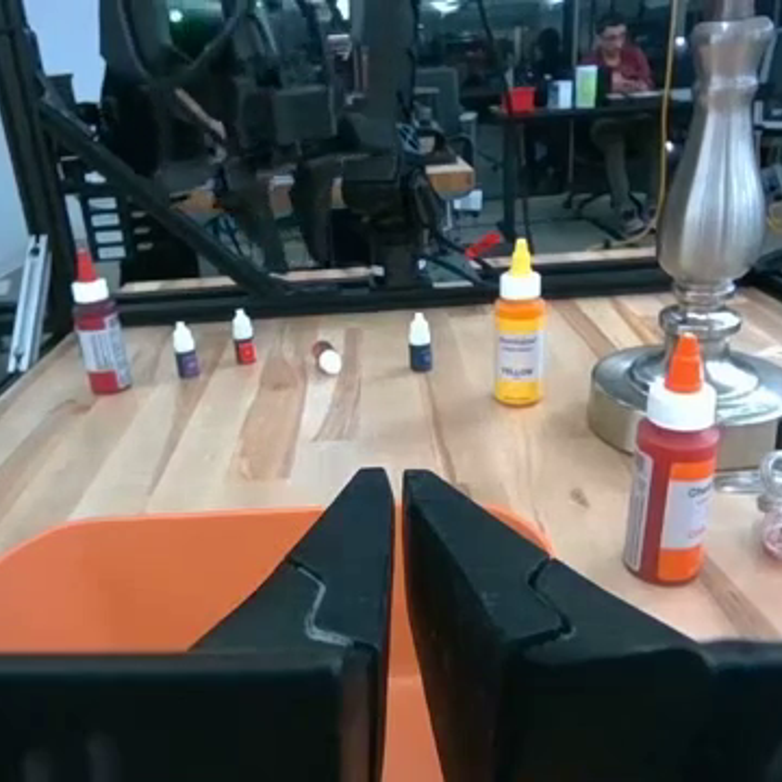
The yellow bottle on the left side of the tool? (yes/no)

no

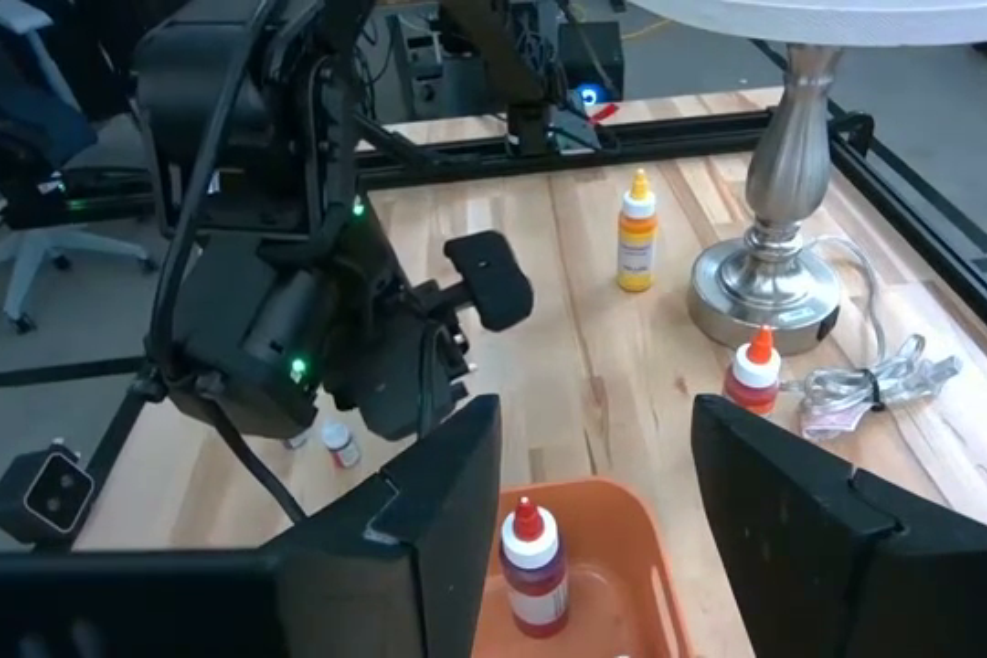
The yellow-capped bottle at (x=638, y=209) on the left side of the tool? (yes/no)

no

